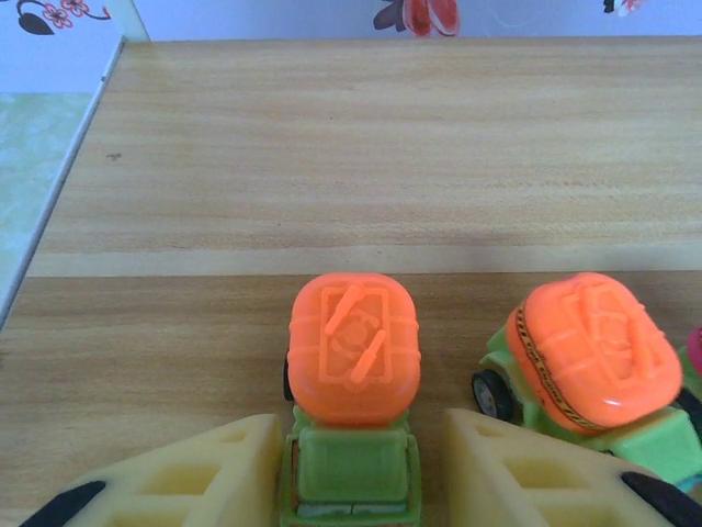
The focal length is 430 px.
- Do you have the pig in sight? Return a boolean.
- False
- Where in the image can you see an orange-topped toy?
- (x=353, y=346)
